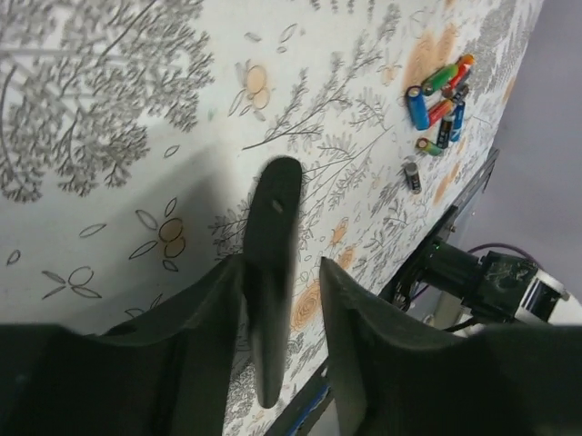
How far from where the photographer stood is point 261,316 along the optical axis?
15.2cm

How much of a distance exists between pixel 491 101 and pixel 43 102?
0.498 meters

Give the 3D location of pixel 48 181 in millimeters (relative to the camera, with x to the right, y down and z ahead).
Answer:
(-58, -10, 87)

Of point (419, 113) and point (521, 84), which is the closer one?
point (419, 113)

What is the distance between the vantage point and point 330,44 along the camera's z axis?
151mm

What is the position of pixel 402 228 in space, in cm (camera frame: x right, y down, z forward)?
(11.8, 0.7, 35.6)

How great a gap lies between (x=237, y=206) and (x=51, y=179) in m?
0.071

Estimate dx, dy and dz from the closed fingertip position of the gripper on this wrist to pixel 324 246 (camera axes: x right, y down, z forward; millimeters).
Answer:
(27, -2, 78)

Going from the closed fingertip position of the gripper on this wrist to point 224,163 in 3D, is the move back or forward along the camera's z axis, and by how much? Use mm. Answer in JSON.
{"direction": "back", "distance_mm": 19}

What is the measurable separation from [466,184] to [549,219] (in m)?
0.232

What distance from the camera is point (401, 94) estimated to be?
0.742 feet

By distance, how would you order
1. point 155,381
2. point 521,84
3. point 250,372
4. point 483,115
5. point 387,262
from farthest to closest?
point 521,84, point 483,115, point 387,262, point 250,372, point 155,381

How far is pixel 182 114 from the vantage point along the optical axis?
109 millimetres

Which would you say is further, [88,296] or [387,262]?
[387,262]

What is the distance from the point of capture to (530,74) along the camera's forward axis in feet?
1.735

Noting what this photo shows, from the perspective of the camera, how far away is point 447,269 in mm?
455

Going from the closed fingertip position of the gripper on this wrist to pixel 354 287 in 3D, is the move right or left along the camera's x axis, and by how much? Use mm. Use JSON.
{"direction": "right", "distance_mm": 22}

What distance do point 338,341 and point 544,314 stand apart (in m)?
0.414

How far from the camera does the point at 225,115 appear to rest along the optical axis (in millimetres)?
122

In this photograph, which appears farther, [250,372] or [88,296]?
[250,372]

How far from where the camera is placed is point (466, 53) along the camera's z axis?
29.3cm

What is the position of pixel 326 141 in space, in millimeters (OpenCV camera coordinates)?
(21, -40, 179)

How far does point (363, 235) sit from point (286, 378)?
0.405ft

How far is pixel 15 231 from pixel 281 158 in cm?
9.7

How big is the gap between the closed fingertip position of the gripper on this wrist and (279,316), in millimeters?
24

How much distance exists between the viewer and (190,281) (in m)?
0.142

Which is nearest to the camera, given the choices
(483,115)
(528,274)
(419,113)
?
(419,113)
